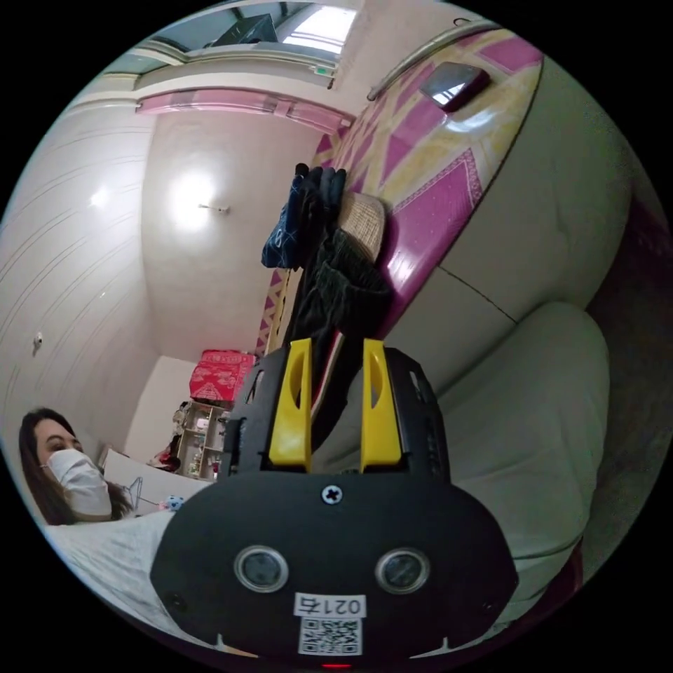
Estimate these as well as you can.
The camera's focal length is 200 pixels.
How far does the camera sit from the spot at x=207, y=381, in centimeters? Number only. 291.0
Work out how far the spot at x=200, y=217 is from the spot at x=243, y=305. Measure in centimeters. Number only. 138.5
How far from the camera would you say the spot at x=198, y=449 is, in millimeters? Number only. 2468
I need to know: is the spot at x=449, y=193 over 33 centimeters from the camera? no
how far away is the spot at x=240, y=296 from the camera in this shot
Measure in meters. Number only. 2.628
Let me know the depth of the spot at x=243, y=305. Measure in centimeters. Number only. 273.1
